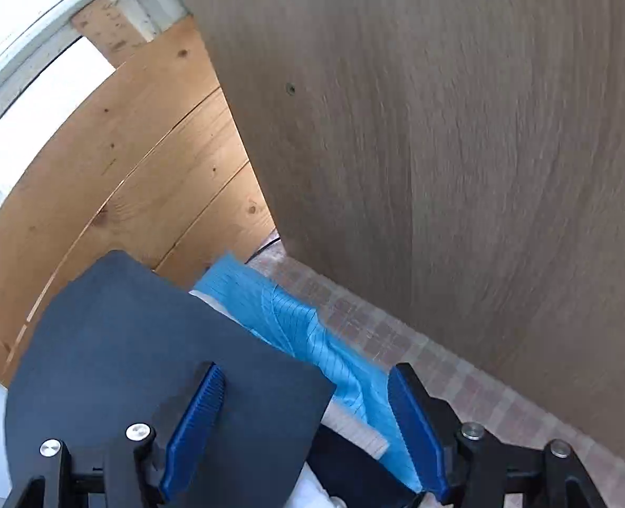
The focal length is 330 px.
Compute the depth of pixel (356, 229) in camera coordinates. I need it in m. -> about 0.226 metres
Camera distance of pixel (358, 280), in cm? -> about 27.5 centimetres
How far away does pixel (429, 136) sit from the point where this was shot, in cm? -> about 13.4 centimetres
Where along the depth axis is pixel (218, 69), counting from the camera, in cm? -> about 21.6 centimetres
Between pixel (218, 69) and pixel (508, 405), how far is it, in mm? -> about 341 millimetres
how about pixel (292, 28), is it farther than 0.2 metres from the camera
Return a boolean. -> false
